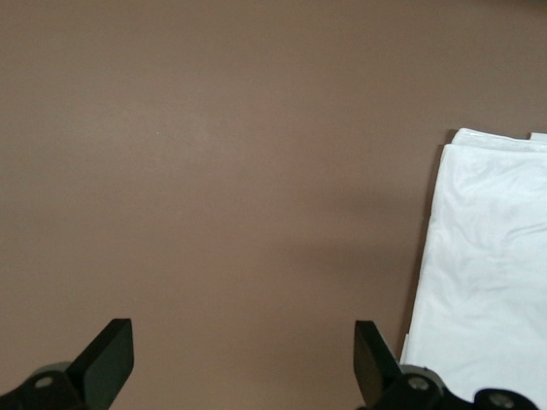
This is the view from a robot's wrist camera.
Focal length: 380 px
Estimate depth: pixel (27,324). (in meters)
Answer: Approximately 0.630 meters.
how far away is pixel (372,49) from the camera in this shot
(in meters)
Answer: Approximately 0.572 meters.
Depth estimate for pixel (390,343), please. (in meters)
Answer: Approximately 0.612 meters.
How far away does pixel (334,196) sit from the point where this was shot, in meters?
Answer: Approximately 0.594 meters.
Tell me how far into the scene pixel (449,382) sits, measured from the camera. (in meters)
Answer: Approximately 0.601 meters.
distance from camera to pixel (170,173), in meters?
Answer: Approximately 0.599 meters.
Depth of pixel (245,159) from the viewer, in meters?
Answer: Approximately 0.593 meters.
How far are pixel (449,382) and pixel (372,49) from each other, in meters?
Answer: Approximately 0.536 meters.
